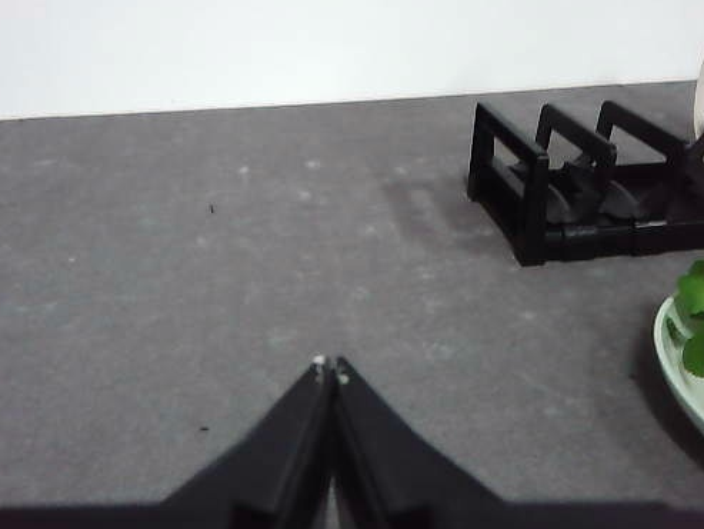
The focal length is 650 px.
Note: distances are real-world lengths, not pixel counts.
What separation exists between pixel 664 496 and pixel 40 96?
707mm

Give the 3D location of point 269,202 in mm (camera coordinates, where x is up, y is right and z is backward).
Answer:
(51, -68, -532)

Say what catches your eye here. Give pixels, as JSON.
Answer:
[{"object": "rack", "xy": [579, 183]}]

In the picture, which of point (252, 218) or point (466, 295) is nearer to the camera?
point (466, 295)

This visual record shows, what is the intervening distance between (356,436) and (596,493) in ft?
0.735

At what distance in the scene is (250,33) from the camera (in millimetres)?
725

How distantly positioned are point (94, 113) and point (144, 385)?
1.643 ft

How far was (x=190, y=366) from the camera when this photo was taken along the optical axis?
13.76 inches

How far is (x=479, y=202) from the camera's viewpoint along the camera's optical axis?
20.99 inches

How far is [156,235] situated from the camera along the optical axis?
0.481 m

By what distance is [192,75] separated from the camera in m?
0.735

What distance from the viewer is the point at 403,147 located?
644 millimetres

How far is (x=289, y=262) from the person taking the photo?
447 mm

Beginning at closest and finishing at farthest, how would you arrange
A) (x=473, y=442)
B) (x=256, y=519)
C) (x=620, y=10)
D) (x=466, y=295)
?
(x=256, y=519)
(x=473, y=442)
(x=466, y=295)
(x=620, y=10)

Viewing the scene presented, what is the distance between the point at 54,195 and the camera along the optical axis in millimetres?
543

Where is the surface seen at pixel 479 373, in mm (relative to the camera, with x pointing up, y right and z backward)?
(-58, 67, -348)

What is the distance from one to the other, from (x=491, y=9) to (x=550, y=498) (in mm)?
637
